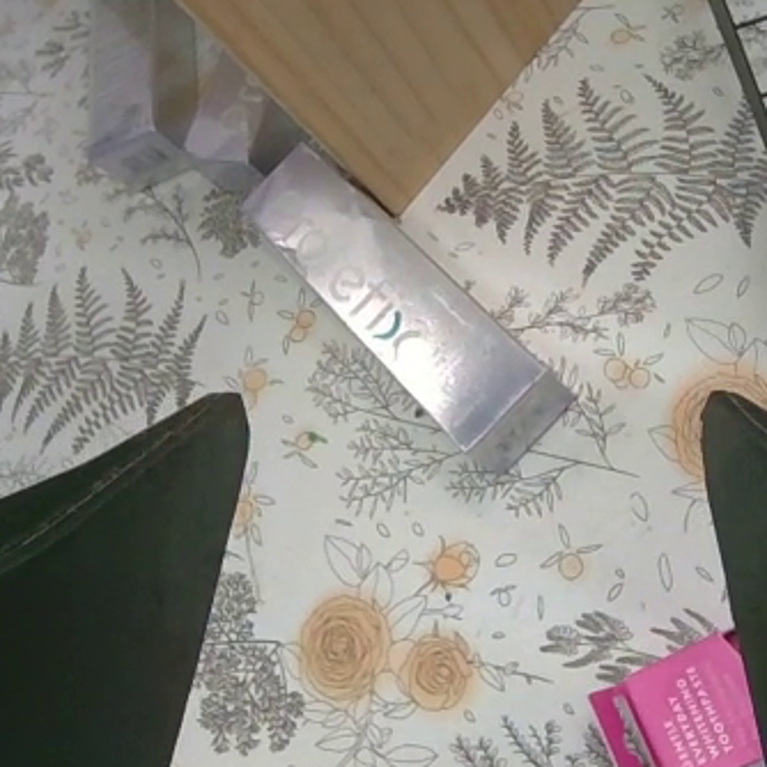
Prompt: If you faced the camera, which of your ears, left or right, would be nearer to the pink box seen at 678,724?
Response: left

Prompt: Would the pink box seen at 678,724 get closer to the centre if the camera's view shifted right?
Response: yes

